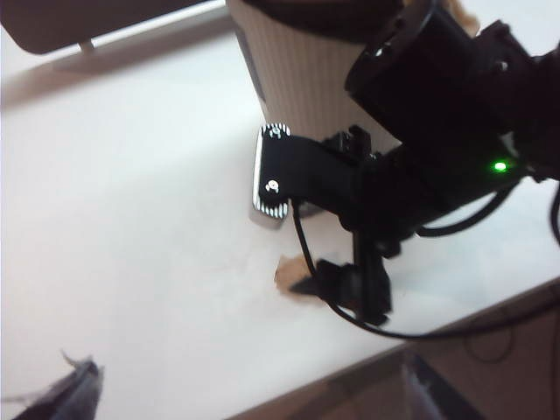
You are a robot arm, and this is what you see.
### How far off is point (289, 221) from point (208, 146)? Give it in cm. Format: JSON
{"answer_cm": 18.3}

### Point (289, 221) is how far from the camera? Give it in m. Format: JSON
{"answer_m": 0.490}

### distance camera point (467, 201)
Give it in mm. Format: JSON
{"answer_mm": 240}

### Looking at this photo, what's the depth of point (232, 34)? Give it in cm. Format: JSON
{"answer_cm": 72.8}

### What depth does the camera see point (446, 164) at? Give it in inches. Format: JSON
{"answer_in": 8.8}

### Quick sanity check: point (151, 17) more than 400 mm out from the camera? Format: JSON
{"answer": true}

